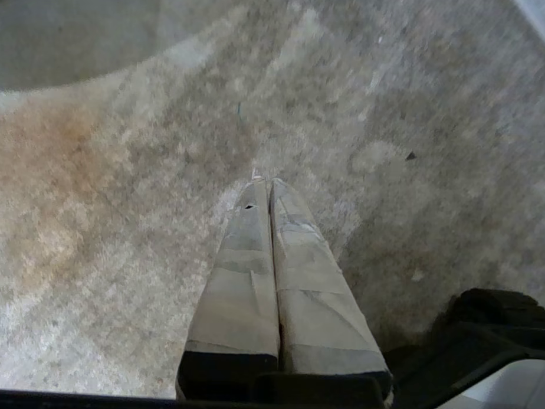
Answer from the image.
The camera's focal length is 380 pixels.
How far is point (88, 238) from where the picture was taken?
52.6 cm
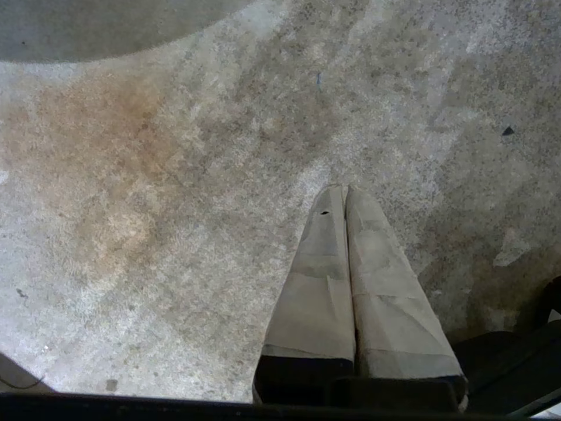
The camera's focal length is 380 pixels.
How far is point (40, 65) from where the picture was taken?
51.2 cm
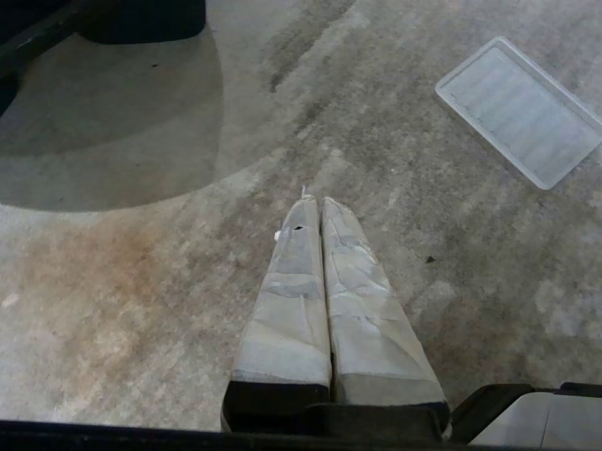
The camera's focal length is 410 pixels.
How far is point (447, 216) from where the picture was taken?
69.5 cm
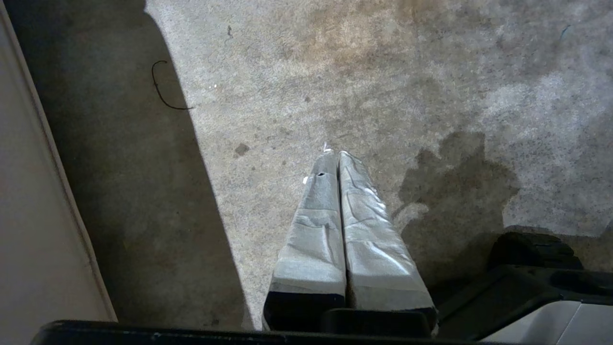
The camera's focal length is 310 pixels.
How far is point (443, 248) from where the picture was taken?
53.7 cm
